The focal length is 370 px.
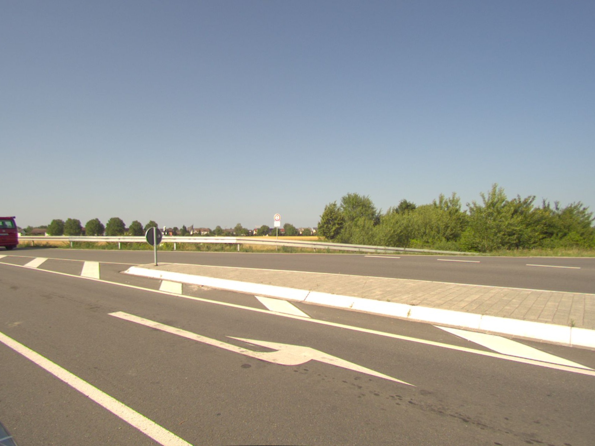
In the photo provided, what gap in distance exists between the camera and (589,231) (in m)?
33.1

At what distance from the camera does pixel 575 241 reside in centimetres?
3360

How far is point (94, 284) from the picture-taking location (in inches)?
355

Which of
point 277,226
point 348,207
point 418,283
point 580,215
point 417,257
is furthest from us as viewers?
point 348,207

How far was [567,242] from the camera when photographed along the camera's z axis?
32948 mm

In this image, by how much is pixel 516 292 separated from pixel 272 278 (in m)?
5.01

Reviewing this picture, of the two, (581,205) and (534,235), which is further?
(581,205)

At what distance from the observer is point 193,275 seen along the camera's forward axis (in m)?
9.78

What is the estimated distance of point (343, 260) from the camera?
14914 millimetres

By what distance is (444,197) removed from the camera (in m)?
37.8

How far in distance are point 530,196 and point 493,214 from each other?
20.9 ft

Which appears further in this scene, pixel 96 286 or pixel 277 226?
pixel 277 226

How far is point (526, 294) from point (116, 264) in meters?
12.8

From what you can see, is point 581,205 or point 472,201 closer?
point 472,201

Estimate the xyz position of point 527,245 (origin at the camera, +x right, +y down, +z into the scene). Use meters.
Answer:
(18.76, 1.77, 32.05)

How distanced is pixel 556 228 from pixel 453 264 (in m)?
26.8

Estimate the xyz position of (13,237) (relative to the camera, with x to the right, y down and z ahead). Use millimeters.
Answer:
(-16466, 814, 20350)

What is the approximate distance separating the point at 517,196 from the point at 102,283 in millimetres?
36035

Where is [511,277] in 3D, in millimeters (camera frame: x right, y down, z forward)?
(5684, 1428, 10404)

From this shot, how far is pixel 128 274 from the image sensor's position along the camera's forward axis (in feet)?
36.6

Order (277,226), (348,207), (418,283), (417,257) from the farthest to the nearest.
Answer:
(348,207) → (277,226) → (417,257) → (418,283)

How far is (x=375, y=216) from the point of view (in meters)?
70.5

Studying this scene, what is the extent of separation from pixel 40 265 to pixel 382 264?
12.8 meters
